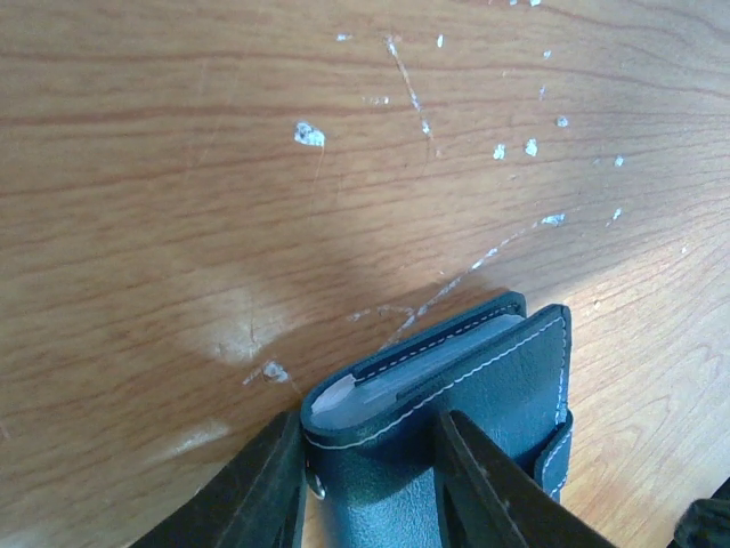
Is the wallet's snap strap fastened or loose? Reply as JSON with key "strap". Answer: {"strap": "fastened"}
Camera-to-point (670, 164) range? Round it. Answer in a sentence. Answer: The distance between the camera and point (670, 164) comes out to 16 centimetres.
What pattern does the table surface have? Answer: wood grain
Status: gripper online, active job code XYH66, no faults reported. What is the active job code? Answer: The active job code is XYH66.
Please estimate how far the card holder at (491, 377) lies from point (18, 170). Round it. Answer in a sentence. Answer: The distance of the card holder at (491, 377) from point (18, 170) is about 9 centimetres.
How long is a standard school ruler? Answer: about 30 cm
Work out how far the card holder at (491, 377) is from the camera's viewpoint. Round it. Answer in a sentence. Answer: The estimated depth of the card holder at (491, 377) from the camera is 10 centimetres.
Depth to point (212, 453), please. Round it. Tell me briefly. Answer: The depth at point (212, 453) is 9 centimetres.
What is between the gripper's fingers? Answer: a dark blue wallet
